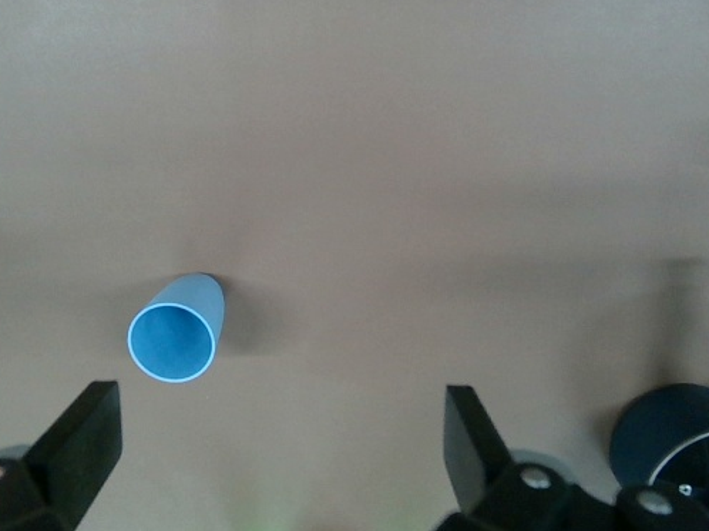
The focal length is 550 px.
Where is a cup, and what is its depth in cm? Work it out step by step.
Location: (172, 336)
Opposite edges: (143, 370), (221, 292)
Size in pixels = √((221 - 143)² + (370 - 292)²) = 110 px
True size ≈ 10.4 cm
Distance = focal length · true size / size in pixels = 550 · 10.4 / 110 = 52.0 cm
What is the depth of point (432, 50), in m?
0.530
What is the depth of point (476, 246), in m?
0.575
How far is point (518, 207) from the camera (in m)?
0.565
